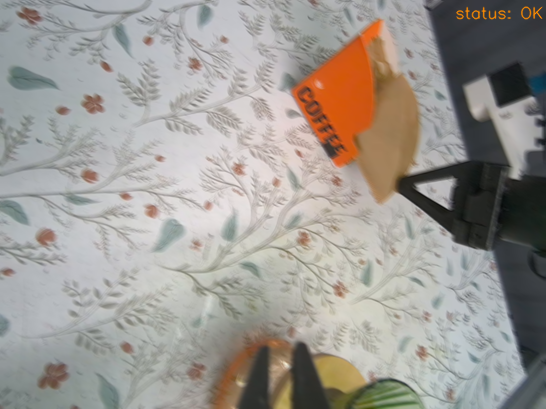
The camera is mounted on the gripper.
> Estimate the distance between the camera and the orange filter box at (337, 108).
35 centimetres.
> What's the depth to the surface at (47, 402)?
23 centimetres.
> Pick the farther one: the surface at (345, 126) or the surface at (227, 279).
The surface at (345, 126).
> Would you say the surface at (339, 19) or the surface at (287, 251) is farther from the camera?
The surface at (339, 19).
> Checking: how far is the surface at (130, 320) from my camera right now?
26 centimetres.
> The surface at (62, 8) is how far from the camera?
27 centimetres.
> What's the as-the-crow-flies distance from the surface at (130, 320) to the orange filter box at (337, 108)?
29 centimetres.
